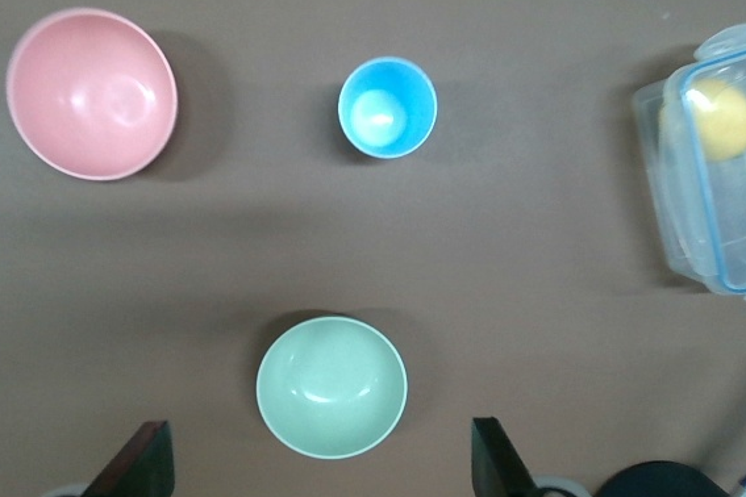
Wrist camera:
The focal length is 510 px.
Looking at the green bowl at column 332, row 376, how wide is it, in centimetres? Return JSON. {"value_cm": 13.5}
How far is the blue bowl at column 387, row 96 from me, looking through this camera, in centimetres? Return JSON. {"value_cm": 45.8}
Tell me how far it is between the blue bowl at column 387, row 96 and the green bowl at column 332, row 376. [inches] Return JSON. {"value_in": 10.7}
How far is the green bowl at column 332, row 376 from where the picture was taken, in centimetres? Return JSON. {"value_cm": 50.0}
